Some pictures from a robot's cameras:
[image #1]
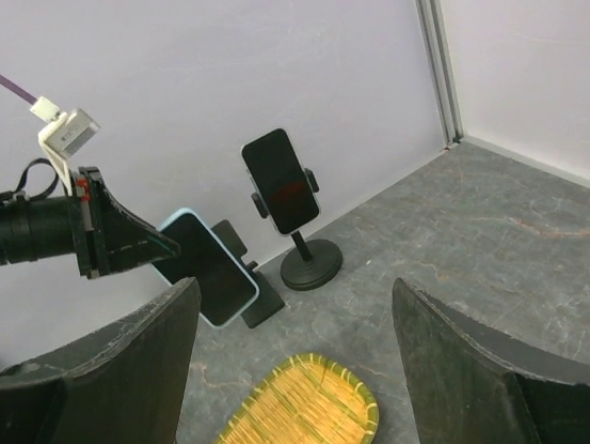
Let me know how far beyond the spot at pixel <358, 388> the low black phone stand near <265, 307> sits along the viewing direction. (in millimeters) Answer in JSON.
{"answer_mm": 206}
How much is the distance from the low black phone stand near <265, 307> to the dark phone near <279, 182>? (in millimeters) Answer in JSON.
{"answer_mm": 222}
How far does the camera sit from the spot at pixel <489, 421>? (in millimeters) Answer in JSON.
{"answer_mm": 73}
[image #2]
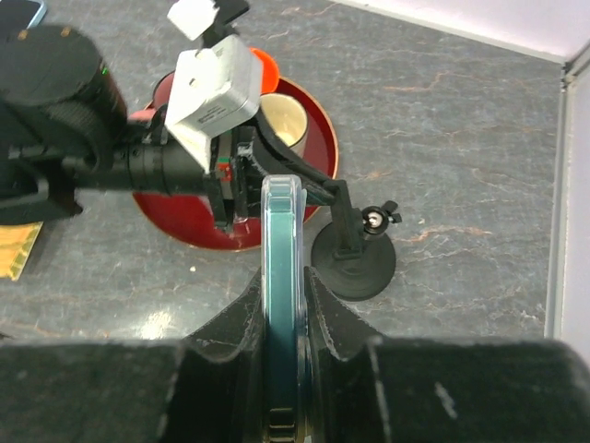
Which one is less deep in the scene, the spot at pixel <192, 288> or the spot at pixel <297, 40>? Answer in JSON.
{"answer": "spot at pixel <192, 288>"}
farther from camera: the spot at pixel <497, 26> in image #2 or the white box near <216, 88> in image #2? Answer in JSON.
{"answer": "spot at pixel <497, 26> in image #2"}
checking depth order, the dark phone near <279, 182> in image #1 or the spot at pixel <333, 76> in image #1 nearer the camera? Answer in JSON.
{"answer": "dark phone near <279, 182> in image #1"}
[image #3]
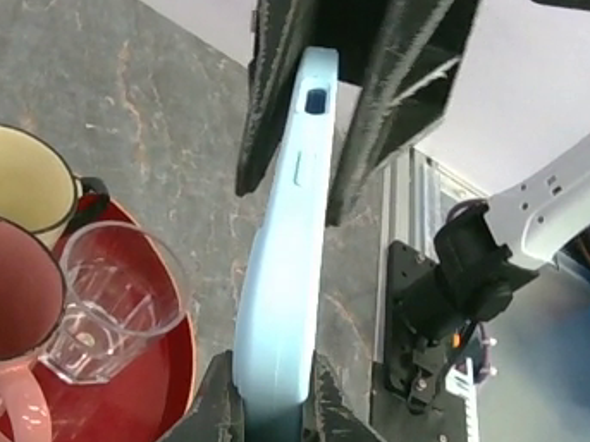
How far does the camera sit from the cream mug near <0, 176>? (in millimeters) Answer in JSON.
{"answer_mm": 427}
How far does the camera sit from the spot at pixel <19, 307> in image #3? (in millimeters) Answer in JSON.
{"answer_mm": 362}
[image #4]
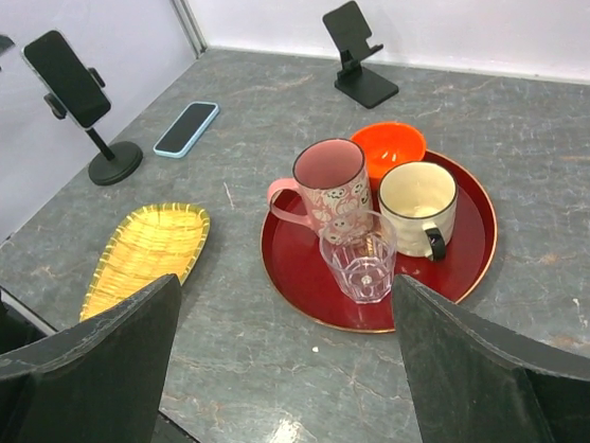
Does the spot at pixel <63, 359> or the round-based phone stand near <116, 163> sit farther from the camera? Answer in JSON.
{"answer": "round-based phone stand near <116, 163>"}
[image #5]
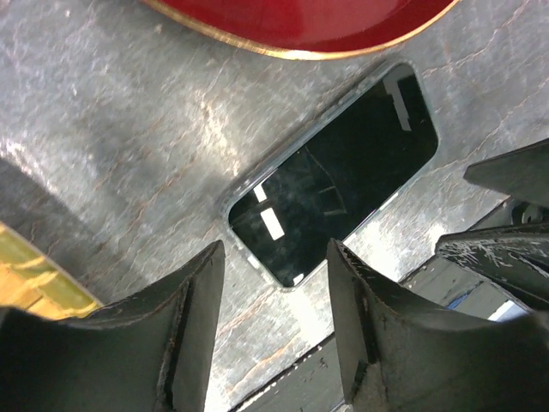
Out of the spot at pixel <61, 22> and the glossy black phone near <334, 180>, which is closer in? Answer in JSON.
{"answer": "spot at pixel <61, 22>"}
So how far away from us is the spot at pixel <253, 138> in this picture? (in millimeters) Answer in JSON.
{"answer_mm": 180}
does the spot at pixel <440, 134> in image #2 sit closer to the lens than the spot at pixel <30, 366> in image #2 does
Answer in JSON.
{"answer": false}
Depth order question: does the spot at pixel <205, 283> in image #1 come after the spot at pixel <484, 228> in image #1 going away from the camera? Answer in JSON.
{"answer": false}
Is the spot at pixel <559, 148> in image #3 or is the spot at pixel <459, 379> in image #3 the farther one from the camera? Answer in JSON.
{"answer": "spot at pixel <559, 148> in image #3"}
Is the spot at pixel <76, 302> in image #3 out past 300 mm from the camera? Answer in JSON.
{"answer": true}
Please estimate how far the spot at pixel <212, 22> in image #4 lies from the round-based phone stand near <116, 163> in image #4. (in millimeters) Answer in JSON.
{"answer_mm": 456}
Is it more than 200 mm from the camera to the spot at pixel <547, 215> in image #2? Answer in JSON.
{"answer": true}
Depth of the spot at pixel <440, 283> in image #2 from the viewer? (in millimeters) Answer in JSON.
{"answer_mm": 483}
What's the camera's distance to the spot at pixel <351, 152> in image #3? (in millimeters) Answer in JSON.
{"answer_mm": 197}
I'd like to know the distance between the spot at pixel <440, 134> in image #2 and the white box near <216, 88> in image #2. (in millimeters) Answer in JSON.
{"answer_mm": 481}
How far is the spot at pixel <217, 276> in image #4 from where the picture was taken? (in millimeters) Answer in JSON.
{"answer_mm": 587}
